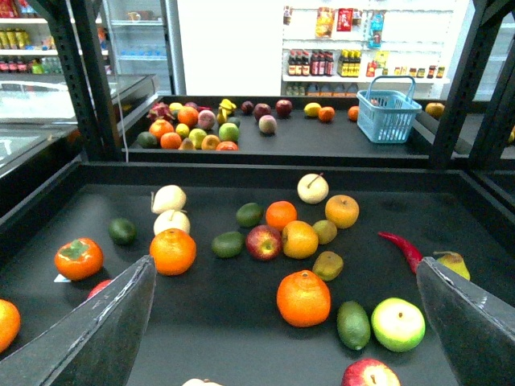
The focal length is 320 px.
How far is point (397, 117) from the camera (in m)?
1.256
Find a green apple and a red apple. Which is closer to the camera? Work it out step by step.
Green apple: at (397, 321), depth ≈ 51.8 cm
Red apple: at (263, 241), depth ≈ 68.8 cm
Compare the depths: 51.8 < 68.8
Answer: green apple
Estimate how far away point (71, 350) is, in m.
0.063
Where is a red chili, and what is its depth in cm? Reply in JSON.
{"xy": [414, 256], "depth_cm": 68.9}
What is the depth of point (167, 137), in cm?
121.1
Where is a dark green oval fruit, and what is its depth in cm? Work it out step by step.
Location: (228, 244)
Edge pixels: (212, 244), (244, 244)
Span in the image = 244 − 212 = 32 px
True span ≈ 7.2 cm
Distance from the camera = focal length × true span / span in the image = 320 × 7.2 / 32 = 72.0 cm
